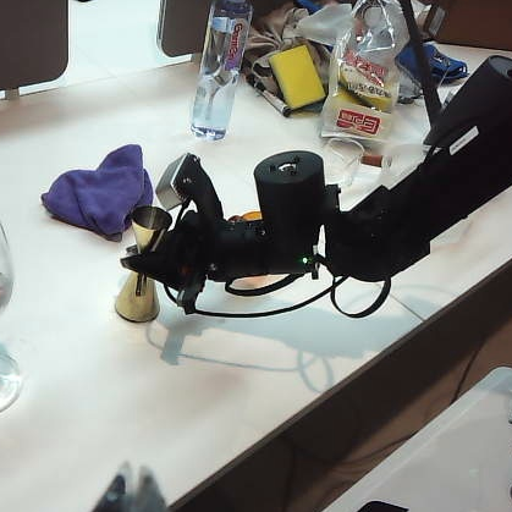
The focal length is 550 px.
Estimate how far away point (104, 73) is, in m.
1.051
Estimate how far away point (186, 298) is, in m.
0.515
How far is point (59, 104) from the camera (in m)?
0.951
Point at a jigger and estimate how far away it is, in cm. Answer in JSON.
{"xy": [136, 302], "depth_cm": 62.1}
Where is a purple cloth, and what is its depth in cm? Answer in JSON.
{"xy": [93, 199], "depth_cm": 72.7}
